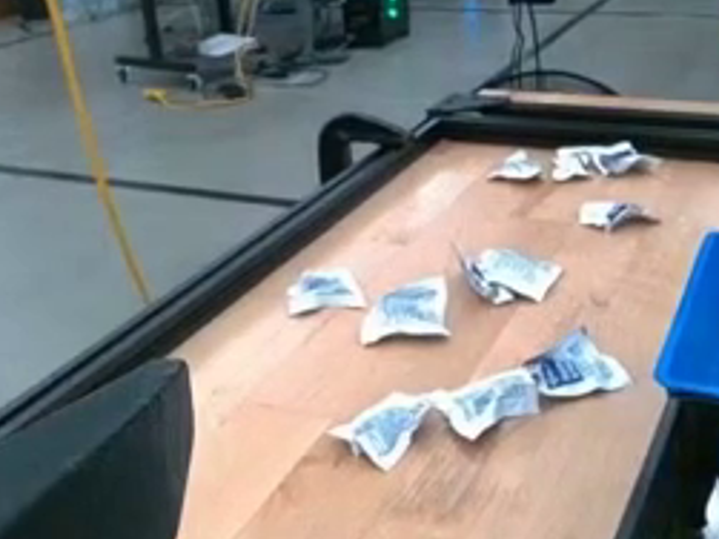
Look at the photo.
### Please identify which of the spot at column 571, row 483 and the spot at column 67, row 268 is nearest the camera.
The spot at column 571, row 483 sits closer.

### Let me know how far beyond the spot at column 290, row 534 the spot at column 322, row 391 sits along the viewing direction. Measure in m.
It's 0.091m deeper.

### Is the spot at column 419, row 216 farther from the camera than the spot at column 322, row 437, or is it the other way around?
Farther: the spot at column 419, row 216

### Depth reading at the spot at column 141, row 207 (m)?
I'd estimate 2.813m.

